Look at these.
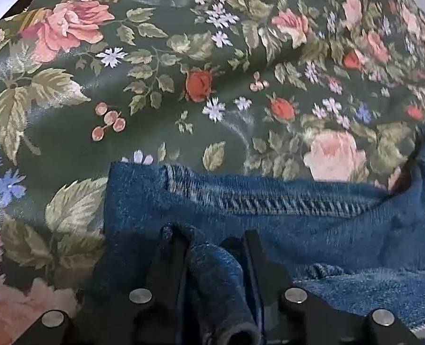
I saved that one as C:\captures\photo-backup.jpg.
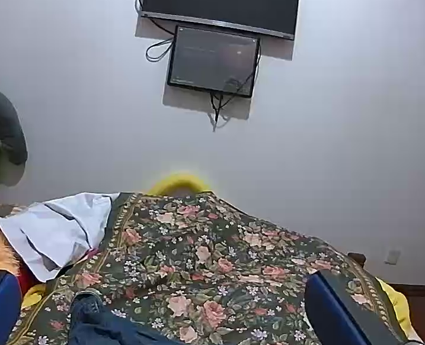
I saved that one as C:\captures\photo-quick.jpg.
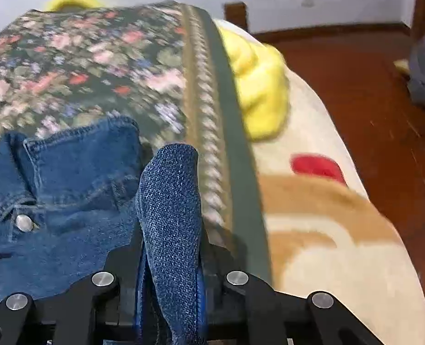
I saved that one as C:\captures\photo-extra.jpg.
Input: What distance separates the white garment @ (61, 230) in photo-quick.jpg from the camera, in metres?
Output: 0.827
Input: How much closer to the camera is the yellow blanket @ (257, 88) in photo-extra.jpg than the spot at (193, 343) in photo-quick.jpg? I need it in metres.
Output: 0.251
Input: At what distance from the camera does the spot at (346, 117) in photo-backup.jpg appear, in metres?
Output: 0.192
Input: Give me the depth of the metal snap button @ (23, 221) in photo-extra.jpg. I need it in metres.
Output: 0.228
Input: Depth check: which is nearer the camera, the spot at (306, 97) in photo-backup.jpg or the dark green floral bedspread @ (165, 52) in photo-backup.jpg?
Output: dark green floral bedspread @ (165, 52) in photo-backup.jpg
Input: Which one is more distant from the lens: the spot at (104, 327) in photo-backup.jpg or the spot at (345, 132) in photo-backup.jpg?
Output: spot at (345, 132) in photo-backup.jpg
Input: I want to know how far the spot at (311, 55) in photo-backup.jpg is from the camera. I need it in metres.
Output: 0.220
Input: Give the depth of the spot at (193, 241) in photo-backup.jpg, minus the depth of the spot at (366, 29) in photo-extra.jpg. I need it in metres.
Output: -1.430
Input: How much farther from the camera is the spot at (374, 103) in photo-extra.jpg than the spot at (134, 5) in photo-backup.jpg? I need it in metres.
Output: 0.976
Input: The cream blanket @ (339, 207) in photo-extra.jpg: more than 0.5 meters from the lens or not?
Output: no
